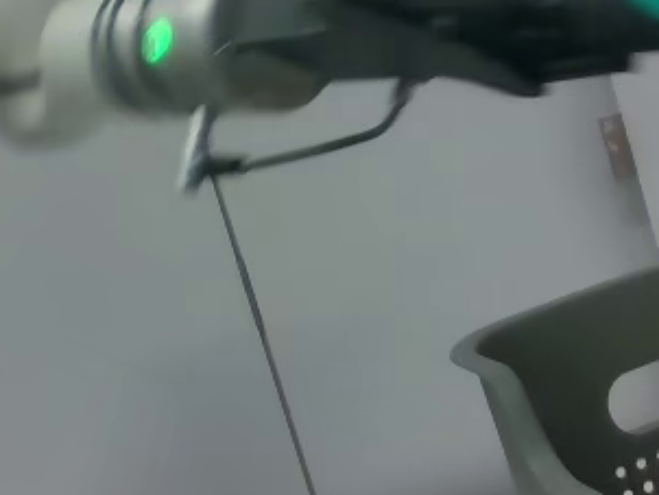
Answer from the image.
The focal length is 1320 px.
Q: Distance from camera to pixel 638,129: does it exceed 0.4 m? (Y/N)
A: Y.
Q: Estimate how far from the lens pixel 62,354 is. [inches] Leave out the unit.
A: 32
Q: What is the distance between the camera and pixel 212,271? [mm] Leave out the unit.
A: 842
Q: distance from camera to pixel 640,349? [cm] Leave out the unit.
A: 56
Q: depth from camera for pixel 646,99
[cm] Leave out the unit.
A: 85
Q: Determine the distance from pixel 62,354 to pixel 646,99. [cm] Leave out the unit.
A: 40
